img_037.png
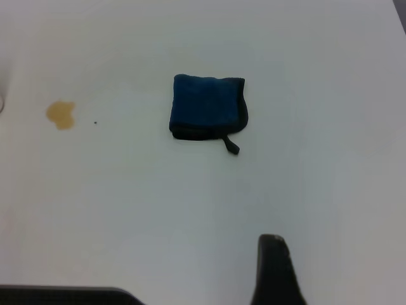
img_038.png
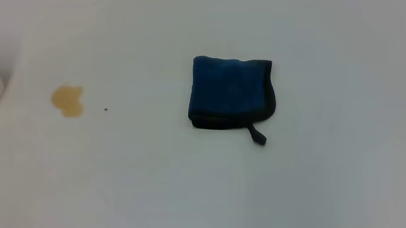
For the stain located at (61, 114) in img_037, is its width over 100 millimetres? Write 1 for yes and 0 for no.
0
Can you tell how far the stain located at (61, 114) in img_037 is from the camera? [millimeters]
The stain located at (61, 114) in img_037 sits about 598 millimetres away.
